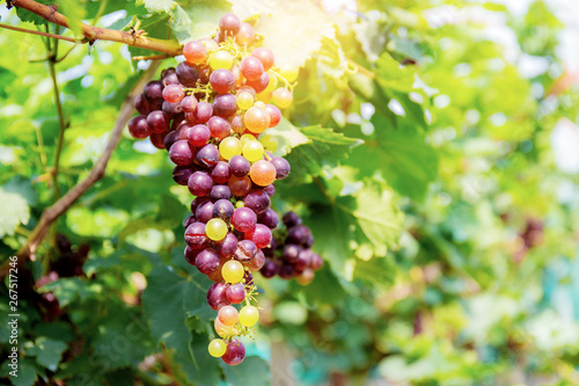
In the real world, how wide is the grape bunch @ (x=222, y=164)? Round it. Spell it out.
ten centimetres
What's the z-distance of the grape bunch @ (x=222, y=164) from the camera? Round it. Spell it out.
forty-seven centimetres
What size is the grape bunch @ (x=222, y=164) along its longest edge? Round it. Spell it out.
twenty-three centimetres
